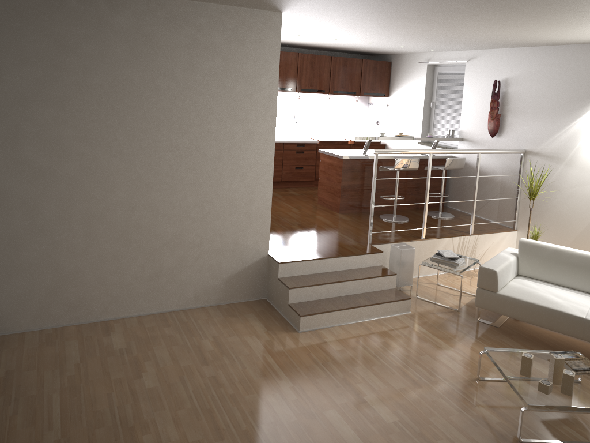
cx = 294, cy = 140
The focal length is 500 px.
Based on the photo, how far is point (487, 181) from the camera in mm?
7000

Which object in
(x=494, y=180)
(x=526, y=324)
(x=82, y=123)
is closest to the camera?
(x=82, y=123)

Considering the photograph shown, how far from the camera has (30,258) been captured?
407 cm

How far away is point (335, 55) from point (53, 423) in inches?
287

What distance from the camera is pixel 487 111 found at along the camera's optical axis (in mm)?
7010

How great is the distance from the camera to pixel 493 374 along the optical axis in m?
3.90

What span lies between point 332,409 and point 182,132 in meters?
2.51

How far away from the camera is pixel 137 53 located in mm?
4243

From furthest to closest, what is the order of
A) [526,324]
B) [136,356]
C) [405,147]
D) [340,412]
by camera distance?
[405,147] > [526,324] > [136,356] > [340,412]

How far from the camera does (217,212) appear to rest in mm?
4718

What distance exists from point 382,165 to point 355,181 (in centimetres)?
48

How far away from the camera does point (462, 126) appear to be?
7.43 metres

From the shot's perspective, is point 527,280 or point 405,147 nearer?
point 527,280

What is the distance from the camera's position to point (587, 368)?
3499 mm

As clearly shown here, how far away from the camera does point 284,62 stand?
26.5ft

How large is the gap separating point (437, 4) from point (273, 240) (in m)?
2.98

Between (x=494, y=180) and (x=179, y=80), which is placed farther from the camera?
(x=494, y=180)

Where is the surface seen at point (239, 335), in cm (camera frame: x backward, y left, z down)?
(-426, 47, 164)

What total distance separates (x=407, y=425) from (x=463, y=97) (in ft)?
17.0

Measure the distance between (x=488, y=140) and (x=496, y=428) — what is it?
4397mm

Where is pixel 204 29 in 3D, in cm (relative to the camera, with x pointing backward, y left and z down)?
(-446, 80, -98)

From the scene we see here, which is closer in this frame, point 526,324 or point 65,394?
point 65,394

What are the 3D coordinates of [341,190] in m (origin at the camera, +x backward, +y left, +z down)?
(-6.81, -0.63, 0.67)
